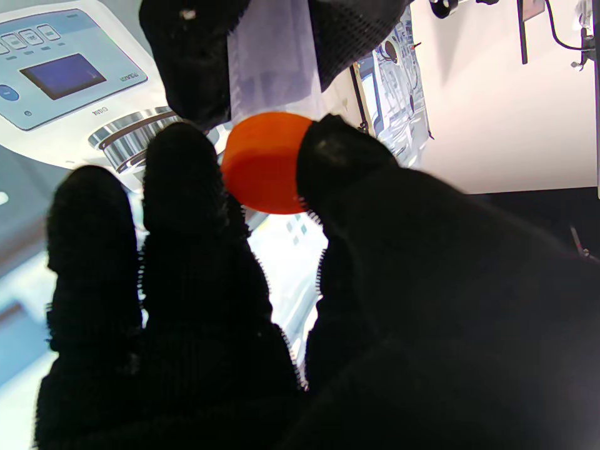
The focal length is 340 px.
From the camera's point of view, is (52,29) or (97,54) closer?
(52,29)

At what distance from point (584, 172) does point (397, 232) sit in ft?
13.91

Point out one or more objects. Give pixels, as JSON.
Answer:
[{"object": "small round orange plastic cap", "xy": [264, 161]}]

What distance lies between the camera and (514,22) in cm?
299.3

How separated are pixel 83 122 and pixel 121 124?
0.08m

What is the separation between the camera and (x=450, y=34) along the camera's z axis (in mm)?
3197

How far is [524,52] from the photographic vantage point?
304.8 centimetres

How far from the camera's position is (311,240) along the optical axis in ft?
4.38

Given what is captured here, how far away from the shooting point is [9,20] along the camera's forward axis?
0.51 metres

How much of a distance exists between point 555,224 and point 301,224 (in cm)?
323.6

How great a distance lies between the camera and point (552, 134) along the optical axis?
3326 mm

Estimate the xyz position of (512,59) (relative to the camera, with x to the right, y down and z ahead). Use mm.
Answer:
(1787, -1411, 3123)

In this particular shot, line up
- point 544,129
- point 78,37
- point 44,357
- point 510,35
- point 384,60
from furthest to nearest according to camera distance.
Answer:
1. point 544,129
2. point 510,35
3. point 384,60
4. point 78,37
5. point 44,357

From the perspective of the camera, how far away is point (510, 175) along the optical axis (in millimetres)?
3672

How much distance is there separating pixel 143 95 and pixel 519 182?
3.88 metres

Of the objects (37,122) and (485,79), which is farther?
(485,79)

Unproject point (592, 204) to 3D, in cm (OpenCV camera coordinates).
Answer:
(264.6, -19.0, 342.7)

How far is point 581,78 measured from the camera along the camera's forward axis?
301.8 cm
